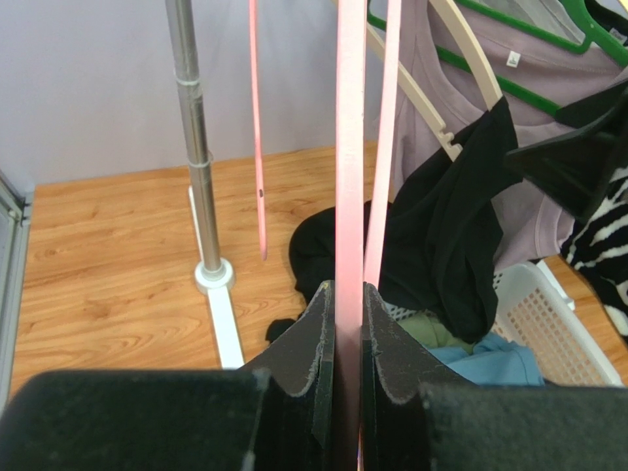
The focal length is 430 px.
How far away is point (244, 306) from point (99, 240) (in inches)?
10.61

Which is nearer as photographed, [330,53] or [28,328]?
[28,328]

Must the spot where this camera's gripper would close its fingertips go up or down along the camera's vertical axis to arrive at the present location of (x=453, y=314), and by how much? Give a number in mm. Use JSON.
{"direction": "down", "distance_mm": 80}

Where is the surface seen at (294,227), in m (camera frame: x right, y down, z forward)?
(-0.033, -0.014, 0.753)

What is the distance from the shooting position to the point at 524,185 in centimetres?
48.1

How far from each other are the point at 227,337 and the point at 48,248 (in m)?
0.337

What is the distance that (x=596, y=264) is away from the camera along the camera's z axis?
0.692m

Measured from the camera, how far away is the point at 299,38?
67.5cm

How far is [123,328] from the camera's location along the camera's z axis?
0.635 metres

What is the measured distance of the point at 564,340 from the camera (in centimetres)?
55.2

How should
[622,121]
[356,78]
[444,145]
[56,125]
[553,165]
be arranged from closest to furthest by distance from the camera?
[356,78] < [622,121] < [553,165] < [444,145] < [56,125]

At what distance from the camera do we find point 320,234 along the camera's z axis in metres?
0.678

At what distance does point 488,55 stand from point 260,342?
47.6 cm

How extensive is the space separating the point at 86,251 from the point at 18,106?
23.2 cm

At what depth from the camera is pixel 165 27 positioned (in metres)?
0.617

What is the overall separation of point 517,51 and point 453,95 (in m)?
0.089

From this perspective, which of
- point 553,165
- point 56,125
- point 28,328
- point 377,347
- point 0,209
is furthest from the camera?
point 0,209

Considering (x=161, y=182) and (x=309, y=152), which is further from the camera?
(x=309, y=152)

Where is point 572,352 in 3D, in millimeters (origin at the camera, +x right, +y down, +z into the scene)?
(351, 159, 544)

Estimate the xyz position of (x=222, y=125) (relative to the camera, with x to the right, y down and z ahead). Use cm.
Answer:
(-16.0, -19.5, 77.6)

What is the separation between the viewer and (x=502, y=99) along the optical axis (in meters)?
0.361

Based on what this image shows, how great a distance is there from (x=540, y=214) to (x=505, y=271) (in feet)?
0.505

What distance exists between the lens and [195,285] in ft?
2.226

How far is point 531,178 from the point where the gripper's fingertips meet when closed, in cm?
23.6

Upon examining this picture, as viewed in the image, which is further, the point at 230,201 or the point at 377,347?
the point at 230,201

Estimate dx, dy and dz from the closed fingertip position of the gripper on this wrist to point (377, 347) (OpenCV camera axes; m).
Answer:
(0.001, 0.003, -0.061)

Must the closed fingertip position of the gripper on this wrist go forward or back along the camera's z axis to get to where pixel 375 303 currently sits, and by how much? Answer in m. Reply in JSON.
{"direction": "back", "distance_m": 0.031}
